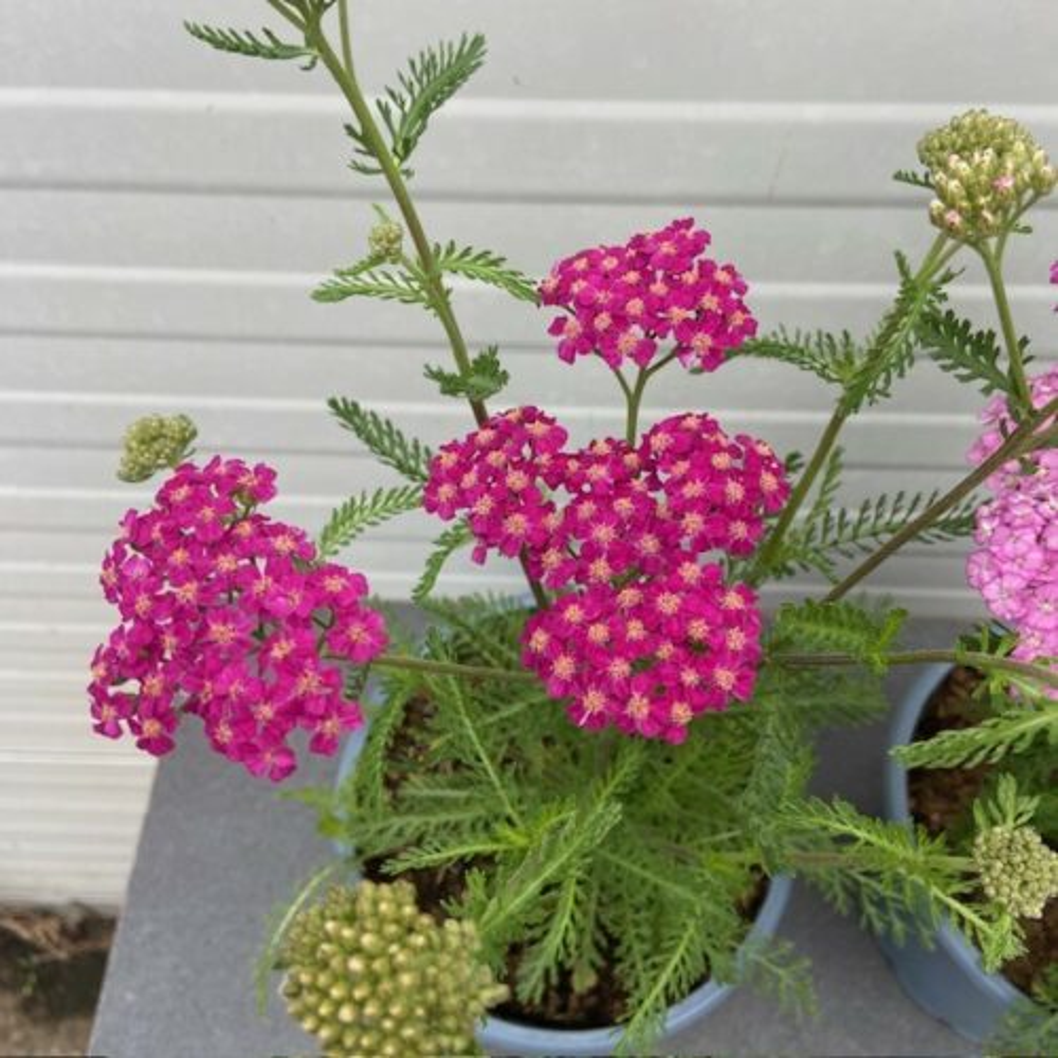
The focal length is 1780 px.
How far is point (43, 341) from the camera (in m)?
0.598
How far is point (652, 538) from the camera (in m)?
0.459
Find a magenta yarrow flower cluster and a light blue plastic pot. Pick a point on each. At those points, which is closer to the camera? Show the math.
Magenta yarrow flower cluster: pixel (623, 557), depth ≈ 45.6 cm
Light blue plastic pot: pixel (949, 953), depth ≈ 55.9 cm
Comparison: 45.6 < 55.9
Closer to the camera: magenta yarrow flower cluster
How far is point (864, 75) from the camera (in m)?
0.505
